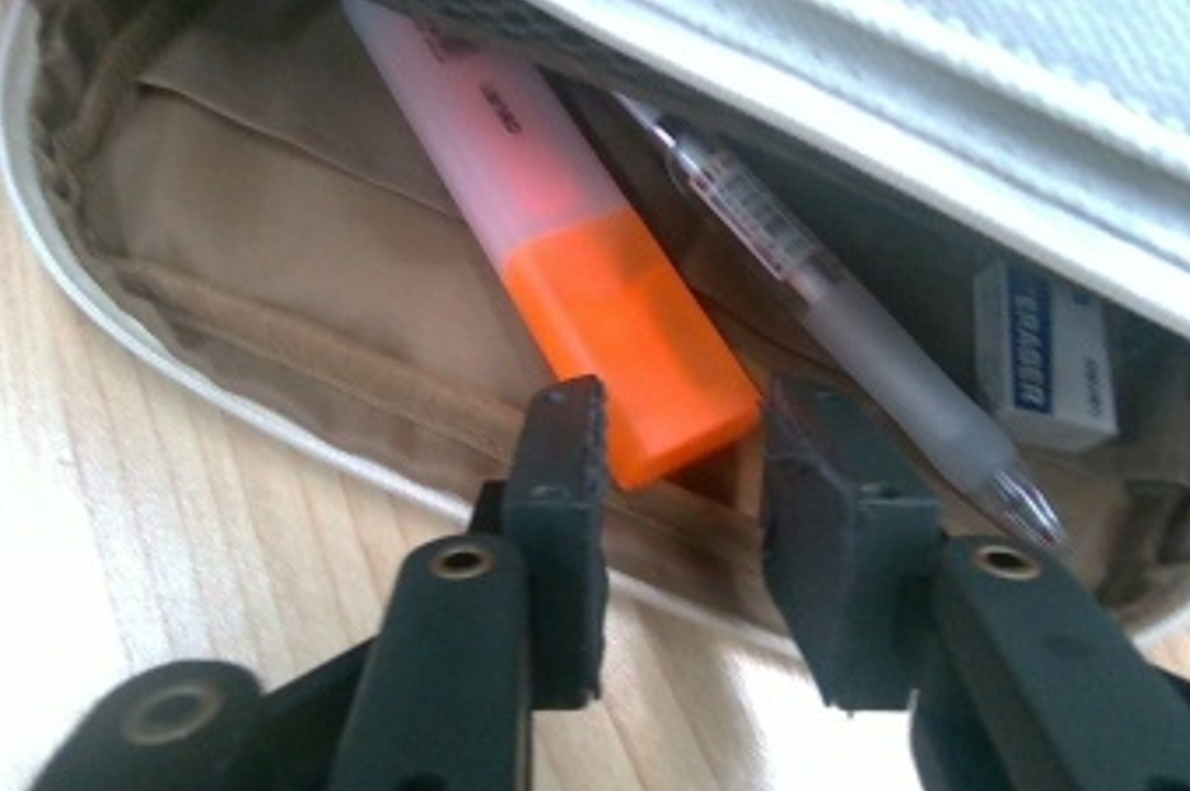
Hey, how wide's the orange highlighter near [614, 309]?
Answer: approximately 2.2 cm
Estimate the camera's range to the white eraser near [1041, 351].
Answer: approximately 12.6 cm
